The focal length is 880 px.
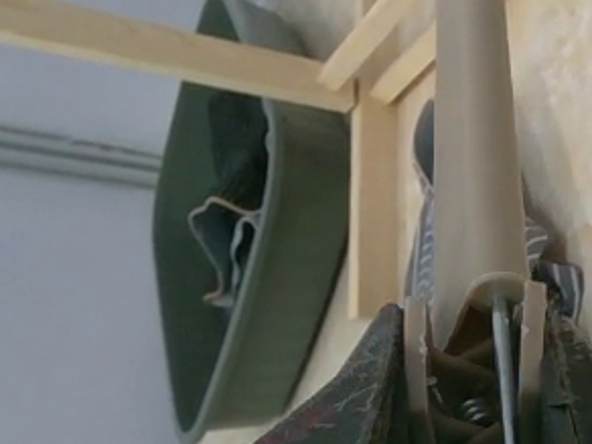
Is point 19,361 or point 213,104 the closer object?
point 213,104

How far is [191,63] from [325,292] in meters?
0.166

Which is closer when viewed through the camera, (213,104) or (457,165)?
(457,165)

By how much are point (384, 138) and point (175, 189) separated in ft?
1.288

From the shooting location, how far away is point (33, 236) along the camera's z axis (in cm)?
99.8

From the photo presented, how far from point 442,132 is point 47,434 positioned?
81.1cm

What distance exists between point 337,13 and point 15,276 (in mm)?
487

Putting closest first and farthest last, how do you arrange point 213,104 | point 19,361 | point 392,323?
point 392,323 → point 213,104 → point 19,361

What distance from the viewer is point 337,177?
542 mm

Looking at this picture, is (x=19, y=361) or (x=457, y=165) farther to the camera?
(x=19, y=361)

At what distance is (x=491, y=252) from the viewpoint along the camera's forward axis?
0.134 m

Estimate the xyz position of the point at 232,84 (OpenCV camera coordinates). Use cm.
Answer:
(-3.1, -7.4, 49.5)

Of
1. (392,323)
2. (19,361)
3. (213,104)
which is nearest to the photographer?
(392,323)

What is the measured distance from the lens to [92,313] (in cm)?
97.6

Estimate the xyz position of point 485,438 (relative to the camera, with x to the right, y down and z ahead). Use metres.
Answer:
(0.028, 0.032, 0.126)

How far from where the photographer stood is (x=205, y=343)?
0.727 m

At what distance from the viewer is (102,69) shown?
94.6 cm

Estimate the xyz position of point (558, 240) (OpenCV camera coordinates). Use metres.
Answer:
(0.105, 0.008, 0.342)

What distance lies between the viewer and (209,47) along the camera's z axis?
1.621 feet

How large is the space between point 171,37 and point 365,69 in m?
0.105

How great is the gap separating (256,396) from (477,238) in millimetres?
474

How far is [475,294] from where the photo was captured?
0.433 feet

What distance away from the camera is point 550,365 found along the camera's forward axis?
0.391 ft
